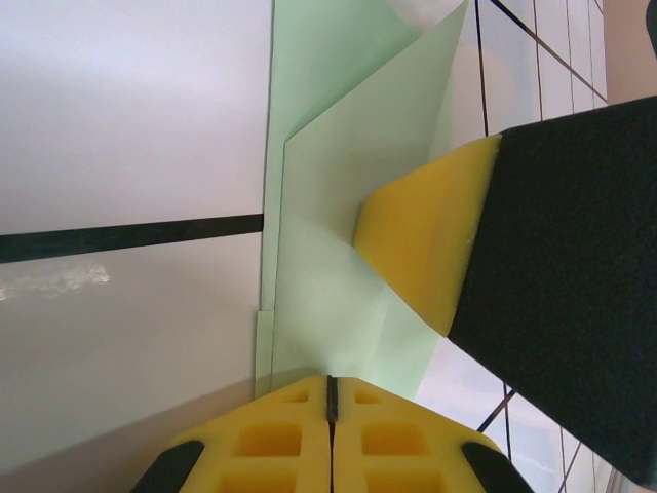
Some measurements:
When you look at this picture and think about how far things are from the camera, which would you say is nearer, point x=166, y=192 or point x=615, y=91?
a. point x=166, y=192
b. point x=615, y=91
a. point x=166, y=192
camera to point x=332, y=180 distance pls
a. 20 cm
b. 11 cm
b. 11 cm
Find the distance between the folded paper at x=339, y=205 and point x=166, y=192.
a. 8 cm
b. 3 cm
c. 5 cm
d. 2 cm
c. 5 cm
